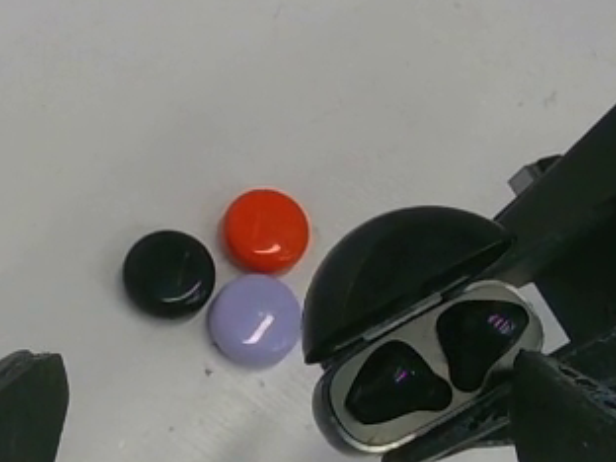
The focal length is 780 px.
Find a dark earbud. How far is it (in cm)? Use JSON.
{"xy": [395, 385], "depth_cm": 14.4}
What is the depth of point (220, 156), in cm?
45.6
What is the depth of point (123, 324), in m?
0.407
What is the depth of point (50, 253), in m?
0.412
